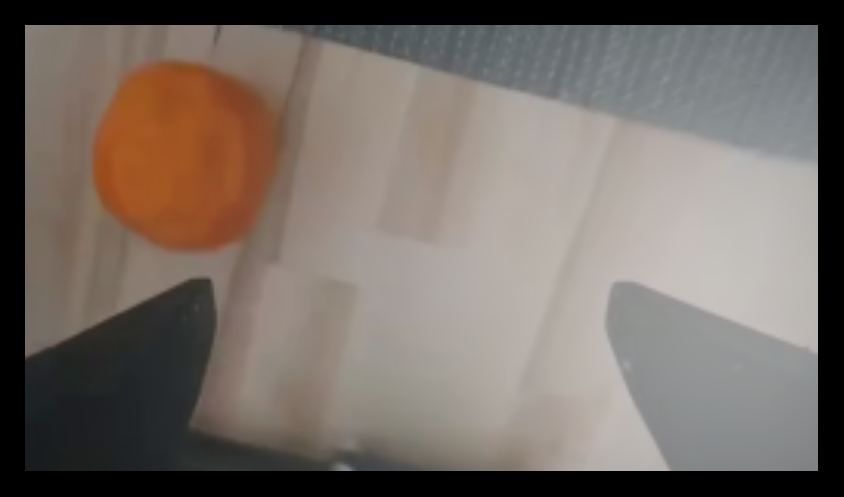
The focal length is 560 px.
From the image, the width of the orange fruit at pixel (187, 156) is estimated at 7 cm.
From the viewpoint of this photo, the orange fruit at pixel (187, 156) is 20 cm away.
